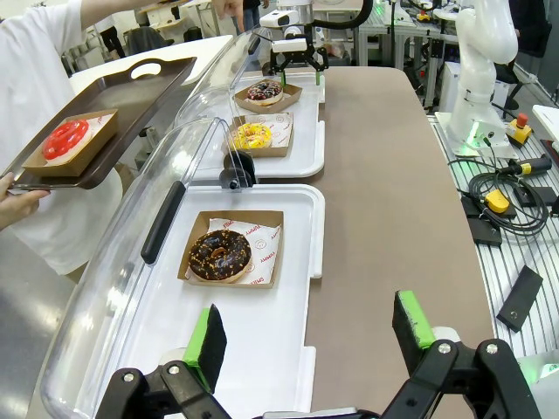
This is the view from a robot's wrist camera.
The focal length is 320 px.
What's the depth of the spot at pixel [100, 369] in this frame?
Answer:
23.1 cm
Depth of the spot at pixel [431, 129] from the viewer?
Answer:
66.0 cm
Calculate the distance from the trays at [263, 350] to the spot at pixel [358, 128].
Answer:
51.8 cm
How much distance separates the camera from the trays at [263, 350]?
Answer:
37.6 cm
